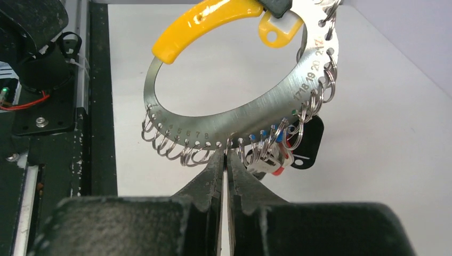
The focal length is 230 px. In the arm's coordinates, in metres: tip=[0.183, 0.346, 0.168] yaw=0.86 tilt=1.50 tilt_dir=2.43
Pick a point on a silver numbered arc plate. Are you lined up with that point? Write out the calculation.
Silver numbered arc plate: pixel (233, 125)
Going straight down, the gripper lands at: (225, 154)
Error right in the image ≈ 0.002 m
Error up in the image ≈ 0.010 m
Image right, in the arm's axes = (cos(yaw), sin(yaw)) = (cos(0.86), sin(0.86)) = (0.652, 0.758)
Image up, in the arm's axes = (-sin(yaw), cos(yaw)) = (-0.758, 0.652)
Move = error right · image right + error up · image up = 0.002 · (0.652, 0.758) + 0.010 · (-0.758, 0.652) = (-0.006, 0.008) m
New position = tip + move = (0.183, 0.346) + (-0.006, 0.008) = (0.177, 0.354) m
Length of the move = √((-0.006)² + 0.008²) = 0.010 m
Lined up (within 0.02 m)? 0.010 < 0.02, so yes
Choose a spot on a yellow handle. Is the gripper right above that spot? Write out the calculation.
Yellow handle: pixel (272, 24)
Going straight down, the gripper lands at: (225, 154)
Error right in the image ≈ 0.019 m
Error up in the image ≈ 0.053 m
Image right, in the arm's axes = (cos(yaw), sin(yaw)) = (cos(0.86), sin(0.86)) = (0.652, 0.758)
Image up, in the arm's axes = (-sin(yaw), cos(yaw)) = (-0.758, 0.652)
Move = error right · image right + error up · image up = 0.019 · (0.652, 0.758) + 0.053 · (-0.758, 0.652) = (-0.028, 0.049) m
New position = tip + move = (0.183, 0.346) + (-0.028, 0.049) = (0.155, 0.395) m
Length of the move = √((-0.028)² + 0.049²) = 0.056 m
Lined up (within 0.02 m)? 0.056 ≥ 0.02, so no
